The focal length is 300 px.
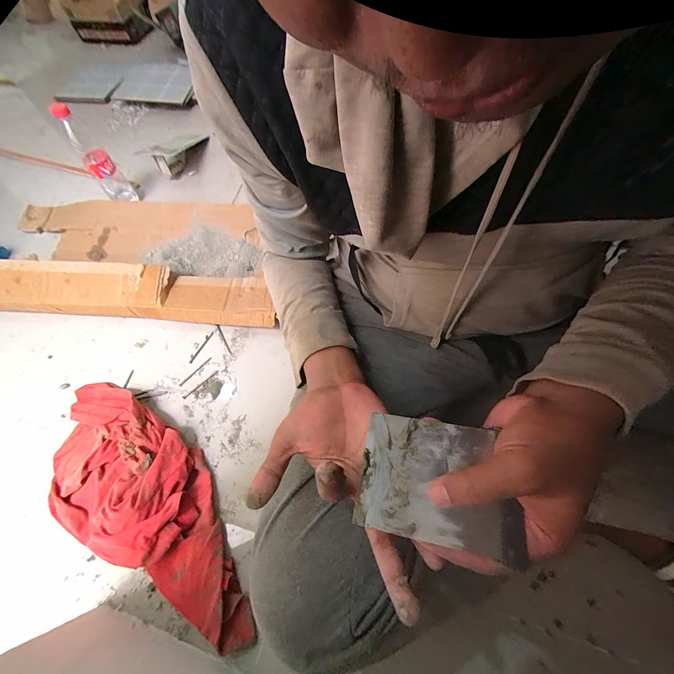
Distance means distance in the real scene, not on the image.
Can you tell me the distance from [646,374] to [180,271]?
2.363 ft

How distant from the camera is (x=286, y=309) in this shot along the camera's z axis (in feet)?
1.23

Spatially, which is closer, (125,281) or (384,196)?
(384,196)

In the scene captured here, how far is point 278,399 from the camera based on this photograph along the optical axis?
1.779ft

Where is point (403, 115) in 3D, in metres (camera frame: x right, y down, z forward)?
(0.040, -0.134, 0.181)

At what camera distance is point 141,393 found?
53.8cm

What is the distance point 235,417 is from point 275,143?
1.393 feet

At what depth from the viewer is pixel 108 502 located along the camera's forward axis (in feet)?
1.32

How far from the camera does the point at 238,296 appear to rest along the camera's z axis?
586mm

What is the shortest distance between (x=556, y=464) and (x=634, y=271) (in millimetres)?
238

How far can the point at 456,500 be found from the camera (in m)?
0.18

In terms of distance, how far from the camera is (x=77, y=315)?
2.017ft

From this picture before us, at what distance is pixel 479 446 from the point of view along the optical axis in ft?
0.69

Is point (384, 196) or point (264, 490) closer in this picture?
point (384, 196)

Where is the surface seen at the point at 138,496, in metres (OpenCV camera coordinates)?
(-0.269, 0.216, 0.406)

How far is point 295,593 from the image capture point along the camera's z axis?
23.8cm

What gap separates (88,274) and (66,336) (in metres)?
0.13

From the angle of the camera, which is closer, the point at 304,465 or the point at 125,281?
the point at 304,465

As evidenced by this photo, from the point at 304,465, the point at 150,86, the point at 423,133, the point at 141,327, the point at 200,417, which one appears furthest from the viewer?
the point at 150,86

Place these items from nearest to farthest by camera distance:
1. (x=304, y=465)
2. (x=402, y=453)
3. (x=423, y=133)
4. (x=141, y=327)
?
(x=423, y=133), (x=402, y=453), (x=304, y=465), (x=141, y=327)

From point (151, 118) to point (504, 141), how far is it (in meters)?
1.16

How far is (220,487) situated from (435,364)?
380 mm

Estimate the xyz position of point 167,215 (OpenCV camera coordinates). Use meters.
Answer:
(-0.413, -0.297, 0.729)
